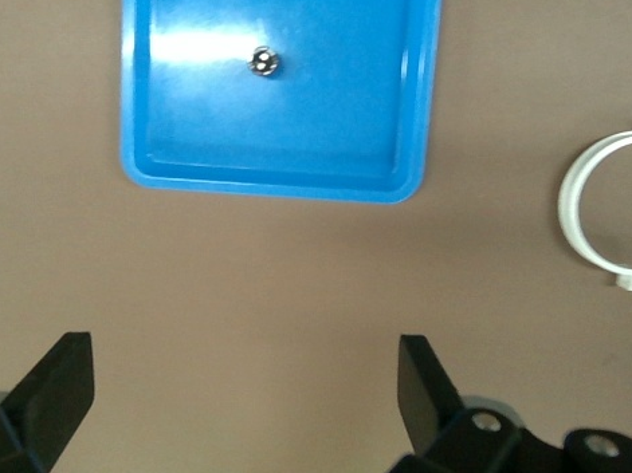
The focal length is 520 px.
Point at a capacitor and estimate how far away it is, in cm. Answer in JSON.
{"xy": [263, 62], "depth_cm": 53.3}
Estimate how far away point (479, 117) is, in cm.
58.4
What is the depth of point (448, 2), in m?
0.566
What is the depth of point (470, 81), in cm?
57.8
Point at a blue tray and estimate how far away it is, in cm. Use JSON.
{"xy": [146, 129], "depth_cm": 59.5}
